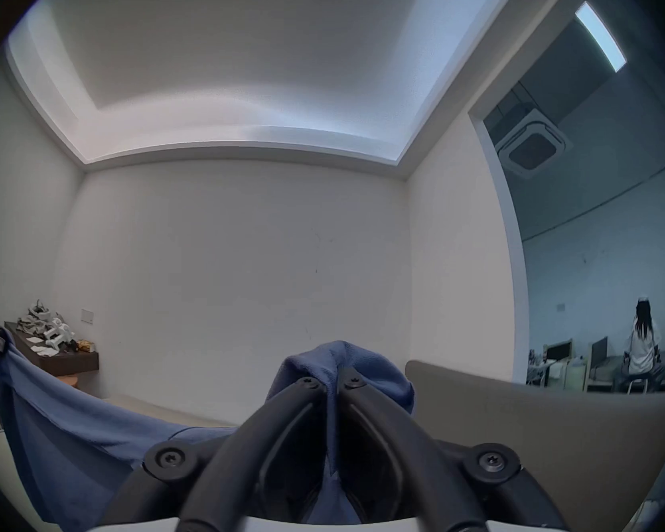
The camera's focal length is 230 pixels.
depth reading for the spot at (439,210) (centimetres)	124
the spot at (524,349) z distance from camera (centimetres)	63
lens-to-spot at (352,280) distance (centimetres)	145
